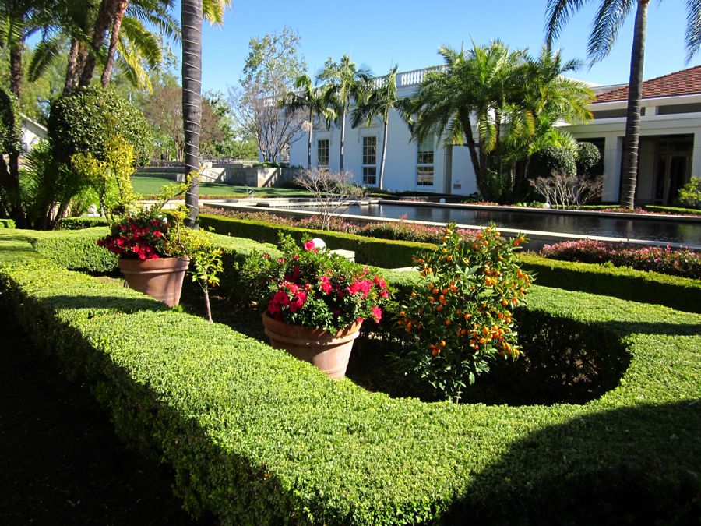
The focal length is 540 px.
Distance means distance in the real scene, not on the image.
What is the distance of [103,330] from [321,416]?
2.00 metres

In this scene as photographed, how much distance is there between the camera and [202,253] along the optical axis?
17.9 ft

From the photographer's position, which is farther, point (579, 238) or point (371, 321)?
point (579, 238)

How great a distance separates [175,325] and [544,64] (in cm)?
2028

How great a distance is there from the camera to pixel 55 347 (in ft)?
14.0

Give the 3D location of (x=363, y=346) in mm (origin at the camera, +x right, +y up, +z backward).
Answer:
(124, -806, -5195)

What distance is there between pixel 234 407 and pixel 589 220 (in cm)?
1469

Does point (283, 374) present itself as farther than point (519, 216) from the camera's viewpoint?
No

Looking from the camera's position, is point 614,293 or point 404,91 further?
point 404,91

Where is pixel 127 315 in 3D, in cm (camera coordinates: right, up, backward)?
(-165, -39, -398)

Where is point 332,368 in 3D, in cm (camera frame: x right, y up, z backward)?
(-14, -82, -416)

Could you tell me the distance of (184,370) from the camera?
113 inches

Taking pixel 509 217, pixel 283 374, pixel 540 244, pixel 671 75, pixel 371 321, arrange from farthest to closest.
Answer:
pixel 671 75 → pixel 509 217 → pixel 540 244 → pixel 371 321 → pixel 283 374

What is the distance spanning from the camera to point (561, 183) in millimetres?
19750

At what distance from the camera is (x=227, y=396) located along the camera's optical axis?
2.54 metres

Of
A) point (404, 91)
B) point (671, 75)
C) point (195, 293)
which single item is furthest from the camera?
point (404, 91)

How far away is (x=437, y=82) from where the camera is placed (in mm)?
22422

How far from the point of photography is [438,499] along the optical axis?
72.2 inches

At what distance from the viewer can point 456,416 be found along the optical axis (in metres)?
2.49

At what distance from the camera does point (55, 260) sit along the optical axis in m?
8.07

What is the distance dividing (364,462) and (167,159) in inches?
2237

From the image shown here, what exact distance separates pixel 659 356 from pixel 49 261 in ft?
20.5

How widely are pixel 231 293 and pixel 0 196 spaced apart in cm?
755
